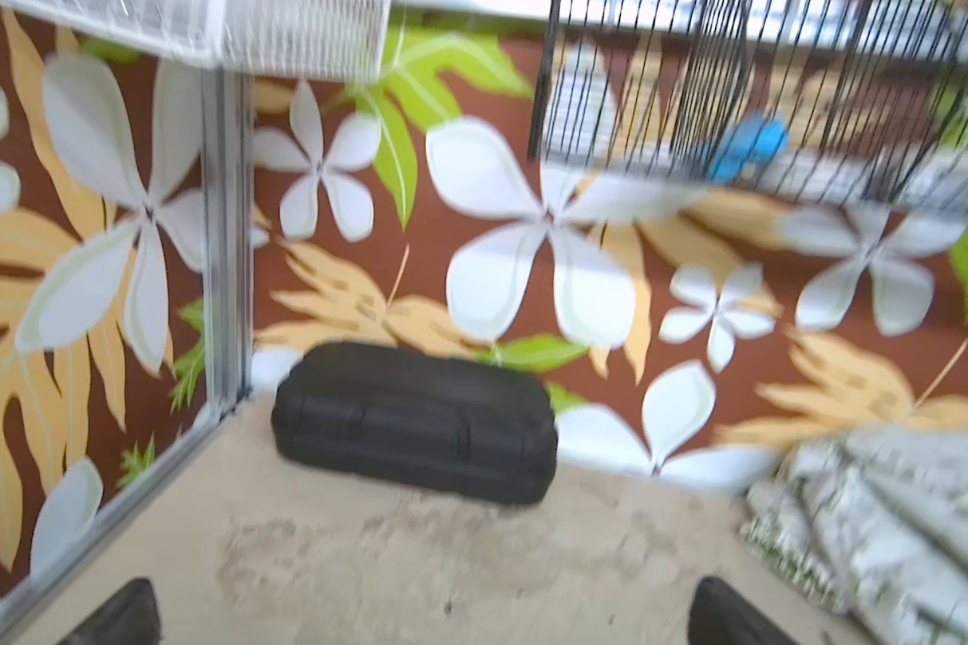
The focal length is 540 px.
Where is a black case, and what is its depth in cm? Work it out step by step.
Position in the image: (392, 414)
Endpoints: (277, 391), (556, 445)
Size in the image = √((556 - 277)² + (445 - 391)²) = 284 px
Physical size ≈ 23.9 cm
Distance from the camera = focal length · physical size / size in the image = 540 · 23.9 / 284 = 45.4 cm
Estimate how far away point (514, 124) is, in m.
0.488
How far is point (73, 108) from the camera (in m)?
0.361
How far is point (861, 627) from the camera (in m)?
0.387
